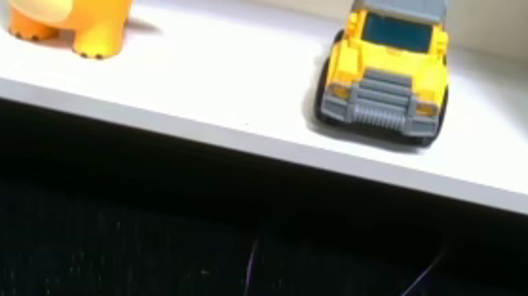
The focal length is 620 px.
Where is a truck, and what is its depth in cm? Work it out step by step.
Location: (382, 86)
Edge pixels: (338, 36), (446, 63)
Apparent span = sqrt((446 - 338)^2 + (63 - 36)^2) = 111 px
Real span ≈ 5.2 cm
Depth = focal length * real span / apparent span = 620 * 5.2 / 111 = 29.0 cm
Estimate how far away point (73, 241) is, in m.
0.343
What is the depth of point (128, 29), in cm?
36.0
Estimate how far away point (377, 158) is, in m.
0.285
